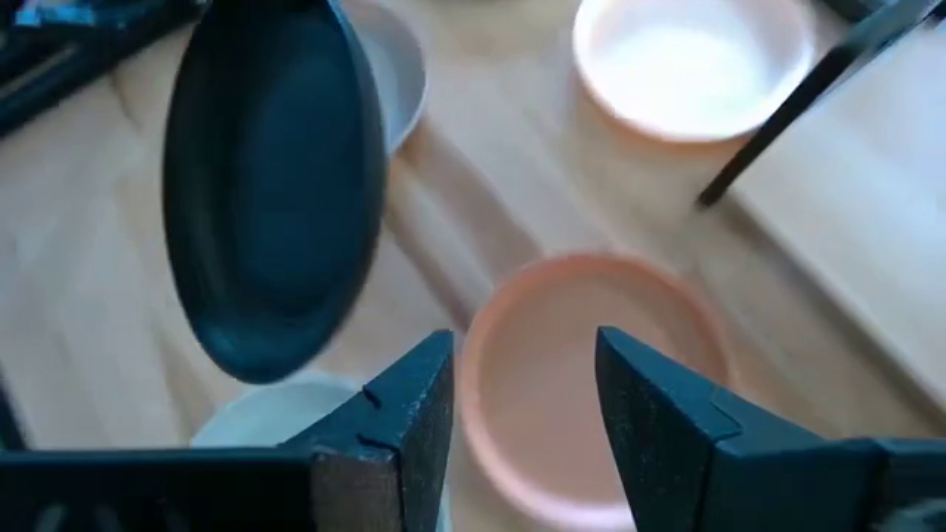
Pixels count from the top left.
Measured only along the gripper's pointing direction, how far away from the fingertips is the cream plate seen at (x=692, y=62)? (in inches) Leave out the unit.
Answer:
13.6
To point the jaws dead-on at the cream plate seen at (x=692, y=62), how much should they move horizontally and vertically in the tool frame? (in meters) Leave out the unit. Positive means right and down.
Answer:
(+0.168, -0.076)
